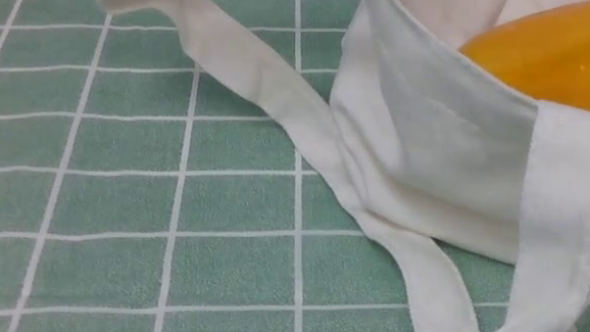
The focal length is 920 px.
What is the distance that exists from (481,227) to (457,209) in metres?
0.01

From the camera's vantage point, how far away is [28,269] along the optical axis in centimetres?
32.3

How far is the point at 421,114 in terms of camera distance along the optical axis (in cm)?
28.4

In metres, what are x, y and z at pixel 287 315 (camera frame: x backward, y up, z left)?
(-0.306, -0.050, 0.003)

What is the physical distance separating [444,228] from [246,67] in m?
0.10

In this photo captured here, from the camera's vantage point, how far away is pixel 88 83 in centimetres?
41.2

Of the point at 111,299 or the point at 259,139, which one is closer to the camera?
the point at 111,299

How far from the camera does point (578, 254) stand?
0.785ft

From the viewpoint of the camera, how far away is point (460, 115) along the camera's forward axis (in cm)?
27.0

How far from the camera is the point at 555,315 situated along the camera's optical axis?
24.5cm

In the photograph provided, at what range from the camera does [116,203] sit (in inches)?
13.78

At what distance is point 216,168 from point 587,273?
17.0 centimetres

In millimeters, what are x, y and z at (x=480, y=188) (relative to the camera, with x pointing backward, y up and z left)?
(-289, -7, -59)

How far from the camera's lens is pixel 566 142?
240 millimetres

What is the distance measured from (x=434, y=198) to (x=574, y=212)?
0.267 feet

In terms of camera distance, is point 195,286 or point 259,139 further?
point 259,139

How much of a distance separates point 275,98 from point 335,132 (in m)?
0.03

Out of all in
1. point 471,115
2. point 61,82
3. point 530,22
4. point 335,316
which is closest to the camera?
point 471,115

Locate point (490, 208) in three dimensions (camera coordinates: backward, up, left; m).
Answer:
(-0.296, -0.014, -0.064)

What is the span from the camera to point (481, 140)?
27.1 cm

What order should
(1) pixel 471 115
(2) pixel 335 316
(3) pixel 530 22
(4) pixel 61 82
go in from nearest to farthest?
(1) pixel 471 115
(2) pixel 335 316
(3) pixel 530 22
(4) pixel 61 82

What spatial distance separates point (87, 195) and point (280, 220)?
0.07 meters

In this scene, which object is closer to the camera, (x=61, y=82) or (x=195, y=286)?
(x=195, y=286)
